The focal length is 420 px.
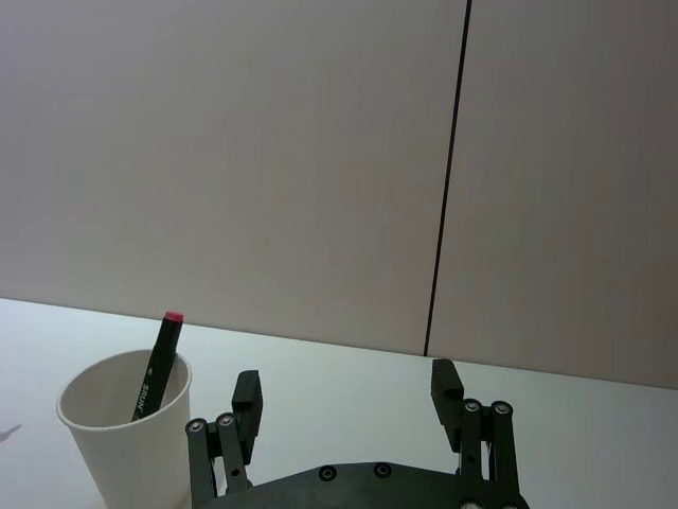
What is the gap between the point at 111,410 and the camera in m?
0.36

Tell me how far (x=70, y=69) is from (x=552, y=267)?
0.68 metres

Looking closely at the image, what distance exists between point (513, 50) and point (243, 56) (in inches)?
12.35

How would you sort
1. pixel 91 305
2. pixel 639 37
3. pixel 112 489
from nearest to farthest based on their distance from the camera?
pixel 112 489 → pixel 639 37 → pixel 91 305

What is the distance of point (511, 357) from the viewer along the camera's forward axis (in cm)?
59.6

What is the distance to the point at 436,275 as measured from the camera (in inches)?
22.43

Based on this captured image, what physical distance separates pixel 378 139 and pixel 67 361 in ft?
1.64

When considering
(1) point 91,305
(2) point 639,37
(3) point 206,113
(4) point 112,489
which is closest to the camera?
(4) point 112,489

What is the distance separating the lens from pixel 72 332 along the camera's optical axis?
598mm

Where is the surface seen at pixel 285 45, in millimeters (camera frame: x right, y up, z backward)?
(-66, 249, -491)

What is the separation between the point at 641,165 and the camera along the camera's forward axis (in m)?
0.48

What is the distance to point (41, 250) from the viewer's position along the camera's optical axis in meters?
0.66

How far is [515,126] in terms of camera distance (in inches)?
19.08

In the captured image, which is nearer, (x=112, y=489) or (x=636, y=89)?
(x=112, y=489)

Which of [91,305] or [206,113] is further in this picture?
[91,305]

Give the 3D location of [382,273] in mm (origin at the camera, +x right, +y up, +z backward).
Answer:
(58, -26, -578)

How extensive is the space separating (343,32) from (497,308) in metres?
0.40

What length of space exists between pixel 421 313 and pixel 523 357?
0.16m

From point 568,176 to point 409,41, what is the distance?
0.25 meters

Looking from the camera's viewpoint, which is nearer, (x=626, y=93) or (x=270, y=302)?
(x=626, y=93)

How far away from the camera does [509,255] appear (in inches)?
21.29

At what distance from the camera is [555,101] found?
0.47 m

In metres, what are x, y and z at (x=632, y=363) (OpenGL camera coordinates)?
(0.402, -0.150, -0.568)
